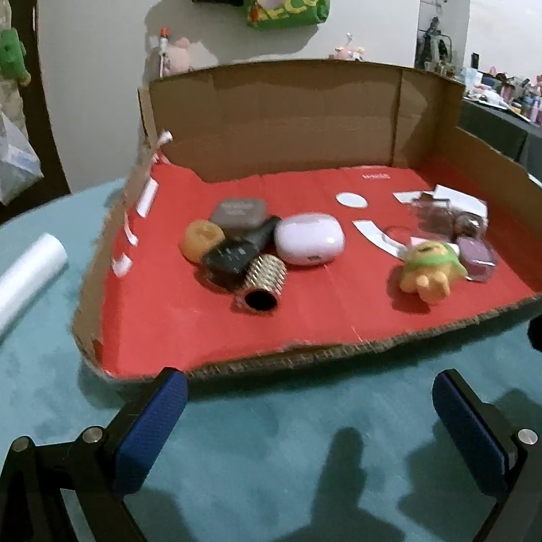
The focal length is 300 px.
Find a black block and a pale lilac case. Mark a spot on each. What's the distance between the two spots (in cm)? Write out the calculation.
Black block: at (229, 260), depth ≈ 20.1 cm
Pale lilac case: at (309, 240), depth ≈ 21.2 cm
Difference in the image plane ≈ 5.7 cm
Depth difference = 21.2 - 20.1 = 1.1 cm
Straight-line distance = √(difference in the image plane² + depth difference²) = √(5.7² + 1.1²) = 5.8 cm
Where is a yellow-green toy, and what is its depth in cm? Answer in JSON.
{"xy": [432, 270], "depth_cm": 18.5}
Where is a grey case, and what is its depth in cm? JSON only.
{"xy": [238, 213], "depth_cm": 24.7}
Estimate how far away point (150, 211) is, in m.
0.227
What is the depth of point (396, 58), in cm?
105.2
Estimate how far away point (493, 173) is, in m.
0.268
